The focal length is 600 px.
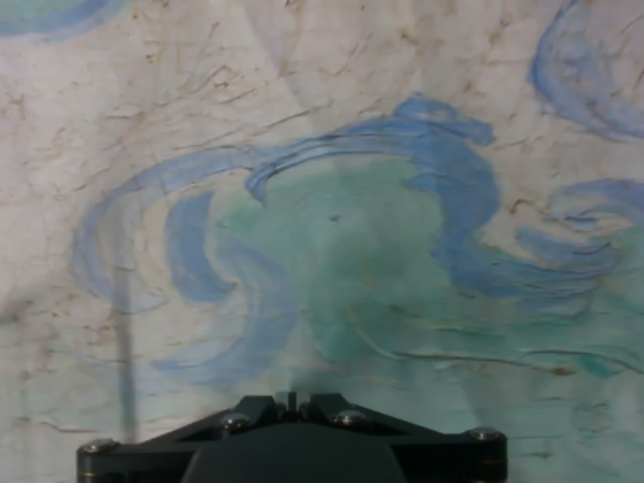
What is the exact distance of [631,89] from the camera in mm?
270

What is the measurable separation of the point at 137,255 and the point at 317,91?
10.6 cm

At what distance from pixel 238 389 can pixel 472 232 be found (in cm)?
12.4

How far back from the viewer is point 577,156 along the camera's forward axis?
26.9cm

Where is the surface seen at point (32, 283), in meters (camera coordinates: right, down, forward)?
(-0.125, 0.018, 0.260)

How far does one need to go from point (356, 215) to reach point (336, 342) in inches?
2.24

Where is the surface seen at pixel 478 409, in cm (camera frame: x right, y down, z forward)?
(6.9, 7.4, 27.1)

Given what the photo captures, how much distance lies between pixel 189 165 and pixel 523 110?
0.484 ft

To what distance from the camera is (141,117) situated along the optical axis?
0.259m

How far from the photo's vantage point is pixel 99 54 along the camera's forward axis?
0.846 feet

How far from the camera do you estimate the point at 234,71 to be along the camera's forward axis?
26.1cm

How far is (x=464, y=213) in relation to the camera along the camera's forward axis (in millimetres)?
268

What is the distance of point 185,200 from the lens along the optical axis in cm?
26.2

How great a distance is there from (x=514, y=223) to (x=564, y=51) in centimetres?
7.8

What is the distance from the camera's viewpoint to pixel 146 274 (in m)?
0.262

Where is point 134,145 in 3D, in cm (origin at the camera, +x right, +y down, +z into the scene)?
(-8.1, -4.2, 26.0)

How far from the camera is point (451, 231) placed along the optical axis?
0.268 metres

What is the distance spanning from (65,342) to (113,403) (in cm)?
3.4
